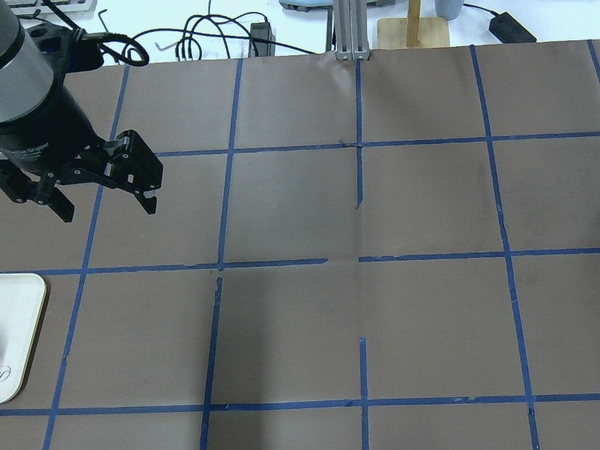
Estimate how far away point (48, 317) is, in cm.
87.0
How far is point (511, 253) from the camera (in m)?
0.875
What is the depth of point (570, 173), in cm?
93.4
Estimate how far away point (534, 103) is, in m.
0.996
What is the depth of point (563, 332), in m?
0.812
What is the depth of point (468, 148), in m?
0.963
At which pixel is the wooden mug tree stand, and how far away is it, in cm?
(414, 30), 114.1 cm
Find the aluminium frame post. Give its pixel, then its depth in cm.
(350, 17), 97.3 cm
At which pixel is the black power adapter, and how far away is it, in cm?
(508, 30), 115.6 cm
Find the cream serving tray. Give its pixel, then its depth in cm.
(3, 312), 87.5 cm
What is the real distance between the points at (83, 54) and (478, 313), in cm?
63.4
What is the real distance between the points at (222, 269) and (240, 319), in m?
0.101
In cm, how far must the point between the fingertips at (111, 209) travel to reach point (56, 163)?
12.5
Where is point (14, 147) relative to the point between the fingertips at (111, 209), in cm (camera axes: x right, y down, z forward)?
-1.2, -3.4, -14.5
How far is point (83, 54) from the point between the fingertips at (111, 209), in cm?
16.3
